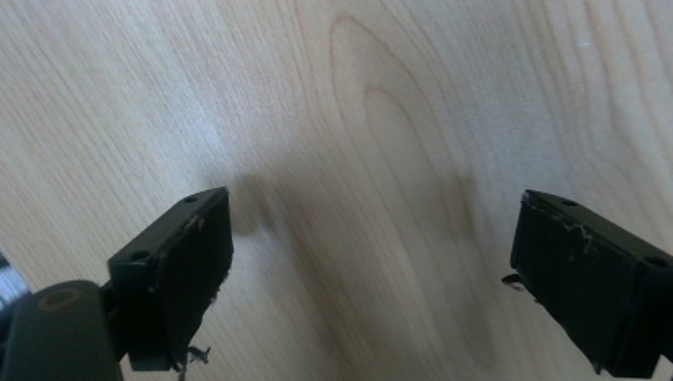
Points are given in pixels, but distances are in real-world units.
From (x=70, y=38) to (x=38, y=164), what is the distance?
0.039 meters

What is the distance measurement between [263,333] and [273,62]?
88 millimetres

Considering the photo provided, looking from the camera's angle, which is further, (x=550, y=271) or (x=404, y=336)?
(x=404, y=336)

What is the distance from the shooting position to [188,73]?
0.332 ft

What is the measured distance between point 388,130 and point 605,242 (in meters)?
0.061

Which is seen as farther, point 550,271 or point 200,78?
point 200,78

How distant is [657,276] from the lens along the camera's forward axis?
0.058 metres

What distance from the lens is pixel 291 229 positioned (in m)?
0.112

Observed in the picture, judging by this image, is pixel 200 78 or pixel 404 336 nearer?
pixel 200 78

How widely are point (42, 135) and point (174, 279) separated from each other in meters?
0.076

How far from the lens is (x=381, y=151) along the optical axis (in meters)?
0.108

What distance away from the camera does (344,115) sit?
105 mm

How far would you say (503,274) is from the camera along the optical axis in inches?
4.64

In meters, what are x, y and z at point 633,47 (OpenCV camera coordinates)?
(0.088, -0.042, 0.104)

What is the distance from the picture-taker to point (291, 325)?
0.119 meters

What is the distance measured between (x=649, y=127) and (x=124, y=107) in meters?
0.160

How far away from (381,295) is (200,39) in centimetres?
9.7

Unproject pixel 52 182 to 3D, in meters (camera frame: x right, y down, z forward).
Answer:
(-0.086, -0.002, 0.107)

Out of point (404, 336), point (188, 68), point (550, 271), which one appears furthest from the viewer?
point (404, 336)

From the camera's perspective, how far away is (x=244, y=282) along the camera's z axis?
0.115m

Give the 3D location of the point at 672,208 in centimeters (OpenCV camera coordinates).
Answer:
(11.0, 0.6, 11.5)

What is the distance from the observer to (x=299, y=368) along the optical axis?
4.85 inches

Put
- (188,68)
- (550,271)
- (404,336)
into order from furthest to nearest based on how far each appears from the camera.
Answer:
(404,336)
(188,68)
(550,271)
